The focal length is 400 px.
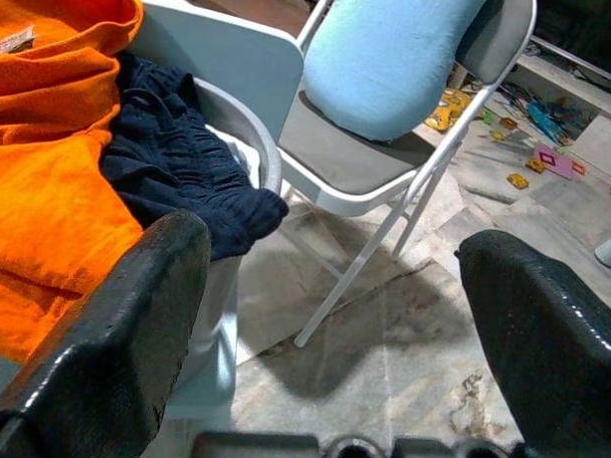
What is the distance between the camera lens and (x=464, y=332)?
3.476 feet

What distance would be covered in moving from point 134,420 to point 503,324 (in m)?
0.072

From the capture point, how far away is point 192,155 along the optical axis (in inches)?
14.32

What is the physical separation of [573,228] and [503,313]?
1.712 m

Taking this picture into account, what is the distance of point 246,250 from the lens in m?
0.283

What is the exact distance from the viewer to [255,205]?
0.938ft

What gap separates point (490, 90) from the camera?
0.734 meters

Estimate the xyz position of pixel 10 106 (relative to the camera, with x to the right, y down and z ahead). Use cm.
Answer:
(-17.6, -7.3, 24.3)

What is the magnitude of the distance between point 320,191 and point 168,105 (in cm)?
33.1

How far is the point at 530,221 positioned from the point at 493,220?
168mm

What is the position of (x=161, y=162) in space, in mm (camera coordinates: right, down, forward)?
(-120, -55, 341)

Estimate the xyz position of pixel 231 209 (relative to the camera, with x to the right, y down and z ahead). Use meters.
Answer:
(-0.052, -0.013, 0.284)

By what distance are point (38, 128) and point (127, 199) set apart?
68 millimetres

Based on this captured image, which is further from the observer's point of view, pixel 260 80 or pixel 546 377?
pixel 260 80

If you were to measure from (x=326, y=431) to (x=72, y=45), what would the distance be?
0.778m

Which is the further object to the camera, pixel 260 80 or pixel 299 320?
pixel 299 320

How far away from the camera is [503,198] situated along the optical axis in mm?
1530

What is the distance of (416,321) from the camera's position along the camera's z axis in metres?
1.045

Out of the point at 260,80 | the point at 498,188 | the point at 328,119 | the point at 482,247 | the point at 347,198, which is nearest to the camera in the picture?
the point at 482,247

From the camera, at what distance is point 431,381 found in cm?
93.8

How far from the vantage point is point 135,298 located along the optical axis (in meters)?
0.064

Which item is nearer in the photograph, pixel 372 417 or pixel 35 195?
pixel 35 195

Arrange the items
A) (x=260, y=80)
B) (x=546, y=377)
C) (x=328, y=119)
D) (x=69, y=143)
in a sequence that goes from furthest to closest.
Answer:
1. (x=328, y=119)
2. (x=260, y=80)
3. (x=69, y=143)
4. (x=546, y=377)
